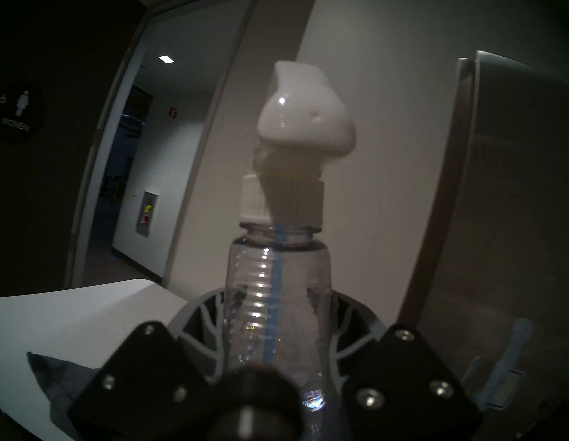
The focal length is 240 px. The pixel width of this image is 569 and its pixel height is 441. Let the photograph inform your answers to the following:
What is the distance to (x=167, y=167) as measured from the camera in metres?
3.099

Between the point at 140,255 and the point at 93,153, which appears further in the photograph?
the point at 140,255

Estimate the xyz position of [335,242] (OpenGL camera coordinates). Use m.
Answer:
(0.081, -0.034, -0.369)

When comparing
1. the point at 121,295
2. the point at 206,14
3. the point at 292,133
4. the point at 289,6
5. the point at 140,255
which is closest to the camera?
the point at 292,133

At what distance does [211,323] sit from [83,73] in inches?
63.94

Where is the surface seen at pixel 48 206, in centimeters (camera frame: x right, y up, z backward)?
(-127.1, 7.9, -104.3)

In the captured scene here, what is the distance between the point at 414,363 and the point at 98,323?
68.3 centimetres

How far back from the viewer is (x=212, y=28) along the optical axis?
1790mm

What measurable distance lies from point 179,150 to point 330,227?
317.2 centimetres

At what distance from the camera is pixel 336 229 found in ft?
1.214

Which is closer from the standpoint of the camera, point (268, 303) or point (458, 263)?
point (268, 303)

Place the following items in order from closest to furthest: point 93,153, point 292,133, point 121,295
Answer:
point 292,133, point 121,295, point 93,153

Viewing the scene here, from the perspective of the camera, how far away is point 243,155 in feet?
2.533

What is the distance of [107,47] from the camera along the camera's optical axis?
107.6 centimetres

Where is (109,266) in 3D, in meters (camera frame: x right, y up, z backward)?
(-2.417, -0.639, -2.963)

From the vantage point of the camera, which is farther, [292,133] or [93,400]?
[292,133]

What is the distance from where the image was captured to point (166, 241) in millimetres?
2984

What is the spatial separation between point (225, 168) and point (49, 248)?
47.77 inches

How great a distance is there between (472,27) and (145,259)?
12.295 ft

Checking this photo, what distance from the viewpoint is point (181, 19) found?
1.714m

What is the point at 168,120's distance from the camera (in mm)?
3182

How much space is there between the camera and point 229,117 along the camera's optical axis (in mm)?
813

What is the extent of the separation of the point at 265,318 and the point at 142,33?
1894mm
